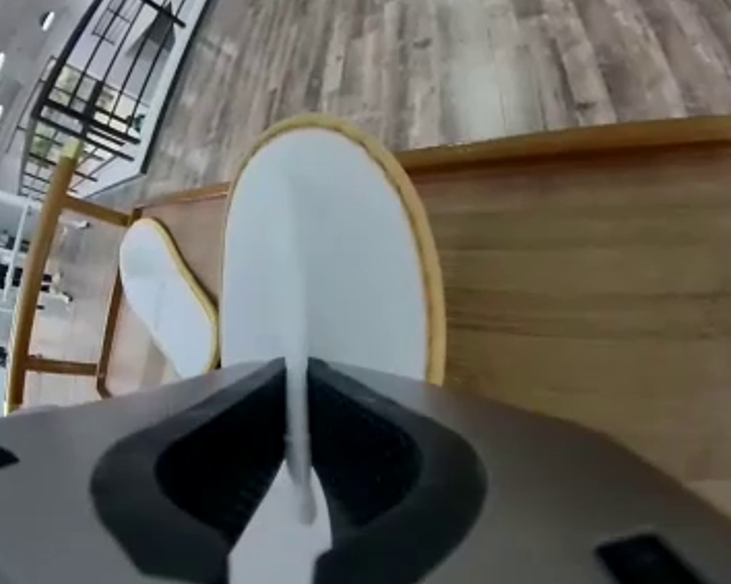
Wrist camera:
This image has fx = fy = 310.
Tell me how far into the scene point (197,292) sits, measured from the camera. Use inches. 10.4 inches
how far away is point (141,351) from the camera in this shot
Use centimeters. 31.6 centimeters
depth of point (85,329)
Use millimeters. 2304 millimeters
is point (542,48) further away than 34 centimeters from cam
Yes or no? yes
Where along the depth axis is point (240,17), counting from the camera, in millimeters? 1631 millimeters
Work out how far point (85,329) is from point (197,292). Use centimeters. 321.6 centimeters
